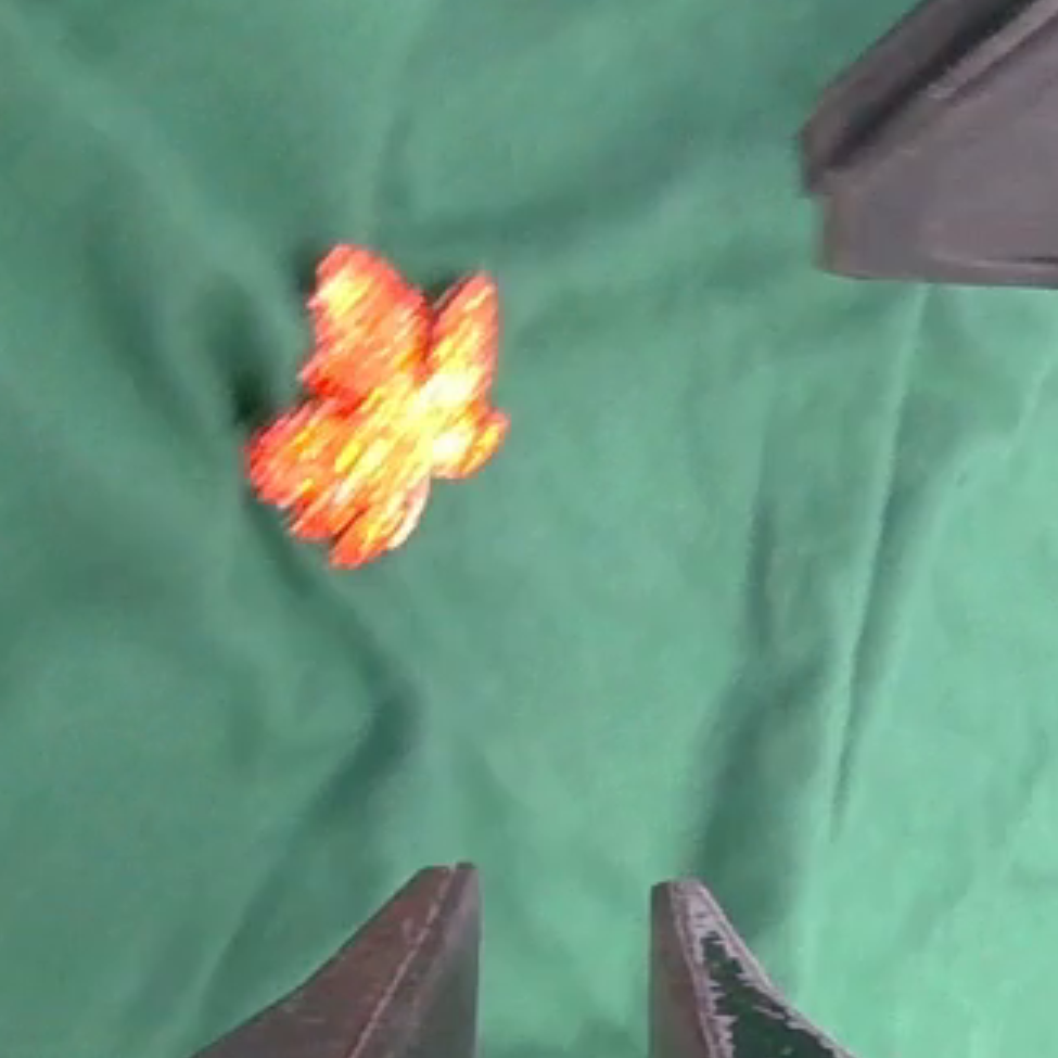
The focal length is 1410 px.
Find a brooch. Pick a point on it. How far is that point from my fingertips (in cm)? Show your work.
Where the fingertips would meet: at (564, 900), depth: about 14.8 cm
Brooch: at (375, 408), depth: about 21.1 cm
Ahead = object depth - fingertip depth = 21.1 - 14.8 = 6.3 cm
Right of the fingertips: about -3.1 cm
Down from the fingertips: about -6.3 cm
Total distance = sqrt(ahead^2 + right^2 + down^2) = sqrt(6.3^2 + (-3.1)^2 + (-6.3)^2) = 9.4 cm
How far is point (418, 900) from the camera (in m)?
0.130
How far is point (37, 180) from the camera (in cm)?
17.9
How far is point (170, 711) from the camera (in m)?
0.202
